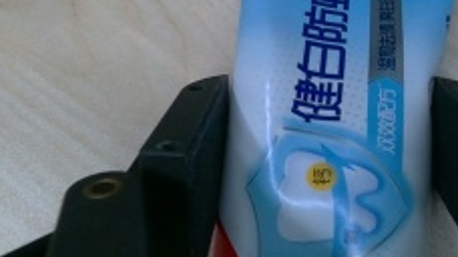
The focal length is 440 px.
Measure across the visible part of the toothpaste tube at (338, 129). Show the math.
Actual span ~ 3.9 cm
Edges: (232, 119), (428, 139)
Span in the image = sqrt((428 - 232)**2 + (139 - 119)**2) = 197 px
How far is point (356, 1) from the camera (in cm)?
11.0
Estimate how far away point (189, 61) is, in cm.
11.8
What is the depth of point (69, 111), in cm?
11.4
